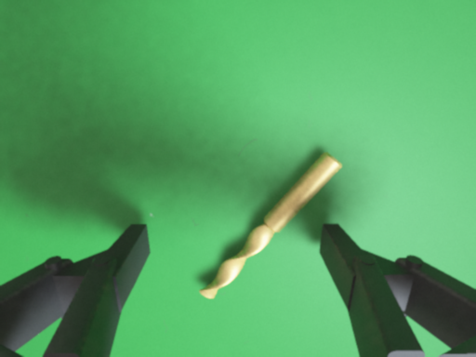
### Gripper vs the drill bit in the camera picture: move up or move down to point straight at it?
Up.

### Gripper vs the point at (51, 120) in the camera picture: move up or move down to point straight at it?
Up.

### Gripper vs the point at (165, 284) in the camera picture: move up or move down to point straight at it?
Down.

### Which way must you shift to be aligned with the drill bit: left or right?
Right.

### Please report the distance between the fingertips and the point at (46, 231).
Roughly 8.4 centimetres.

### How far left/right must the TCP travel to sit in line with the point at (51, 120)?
7.0 centimetres left.

